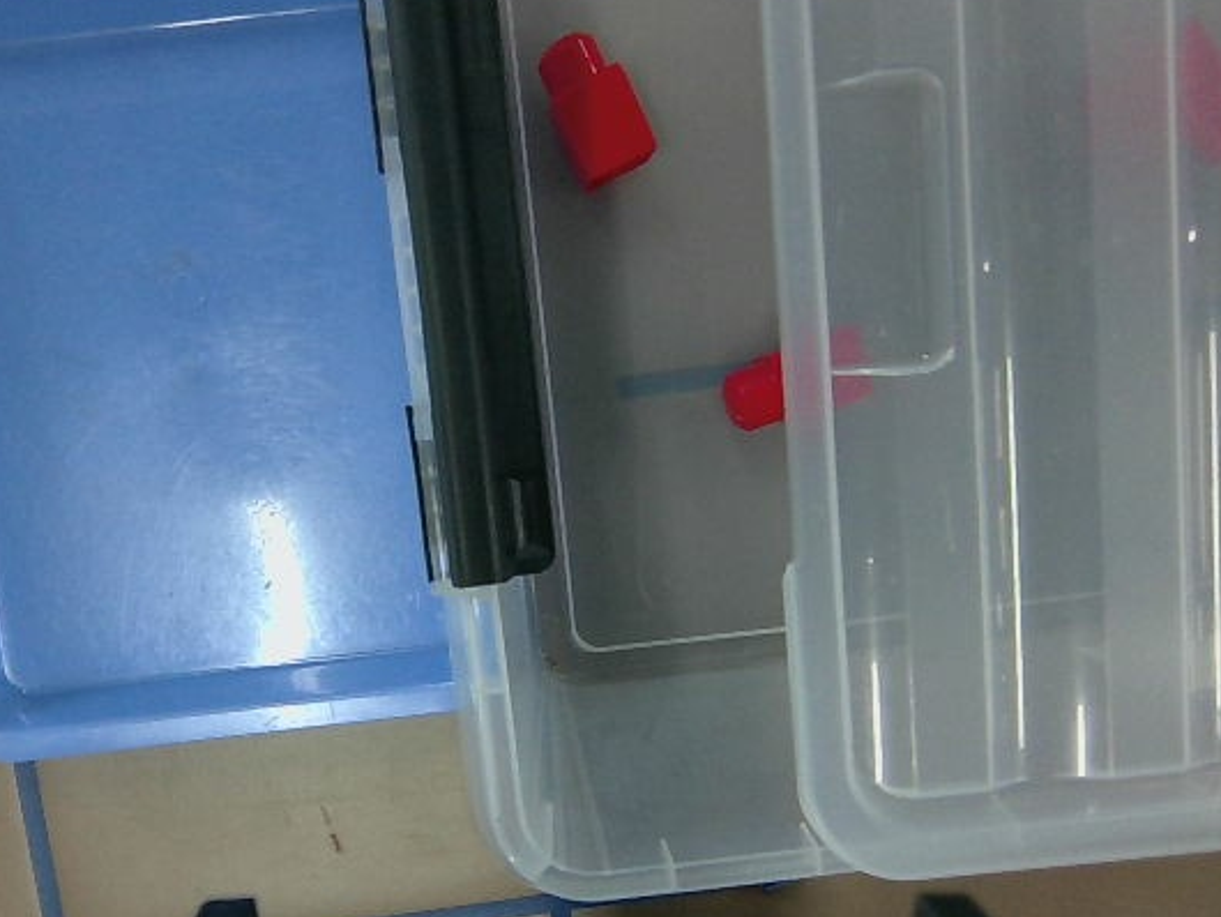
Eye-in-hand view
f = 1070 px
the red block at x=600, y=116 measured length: 61 mm
